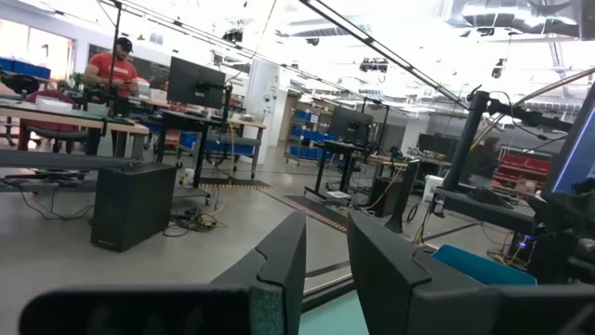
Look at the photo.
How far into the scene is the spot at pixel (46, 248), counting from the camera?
about 2.00 metres
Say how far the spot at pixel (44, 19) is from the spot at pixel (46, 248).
about 4.65 metres
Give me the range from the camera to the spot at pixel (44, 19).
about 4.74 metres
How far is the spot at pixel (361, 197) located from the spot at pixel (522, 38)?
about 3.09 metres
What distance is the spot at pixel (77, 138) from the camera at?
about 2.64 metres
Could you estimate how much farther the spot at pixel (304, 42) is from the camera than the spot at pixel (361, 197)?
about 1.07 metres
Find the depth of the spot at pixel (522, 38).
about 4.03 metres
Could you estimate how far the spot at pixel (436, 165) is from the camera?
about 4.60 metres
